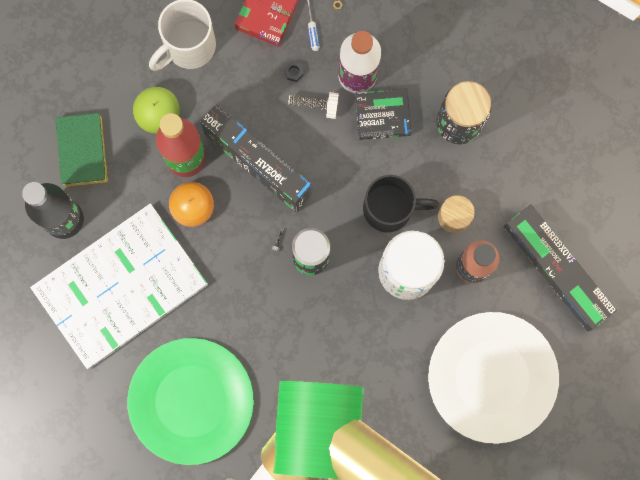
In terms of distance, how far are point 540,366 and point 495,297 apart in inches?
4.74

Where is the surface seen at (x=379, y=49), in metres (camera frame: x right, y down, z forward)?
(0.084, -0.269, 1.992)

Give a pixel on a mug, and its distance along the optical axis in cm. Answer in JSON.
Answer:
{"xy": [184, 34], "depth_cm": 212.7}

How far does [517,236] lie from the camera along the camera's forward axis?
2056 mm

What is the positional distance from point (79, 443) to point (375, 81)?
692 millimetres

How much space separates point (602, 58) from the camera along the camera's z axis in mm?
2132

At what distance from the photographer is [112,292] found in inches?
80.96

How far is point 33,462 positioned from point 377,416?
0.504 meters

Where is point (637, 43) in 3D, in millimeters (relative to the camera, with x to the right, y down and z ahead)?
(481, -298, 2135)

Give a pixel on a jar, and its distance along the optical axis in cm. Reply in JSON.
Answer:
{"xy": [411, 265], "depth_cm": 194.0}

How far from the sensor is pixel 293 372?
2065 millimetres

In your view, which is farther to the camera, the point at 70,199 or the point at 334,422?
the point at 70,199

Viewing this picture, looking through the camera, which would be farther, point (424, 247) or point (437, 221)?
point (437, 221)

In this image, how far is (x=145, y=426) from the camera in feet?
6.694

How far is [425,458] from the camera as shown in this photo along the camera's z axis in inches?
80.70

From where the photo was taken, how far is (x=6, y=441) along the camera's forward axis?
2.048m

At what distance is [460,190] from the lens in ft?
6.899

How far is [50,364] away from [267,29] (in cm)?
59.0

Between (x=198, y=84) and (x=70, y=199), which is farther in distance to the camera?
(x=198, y=84)
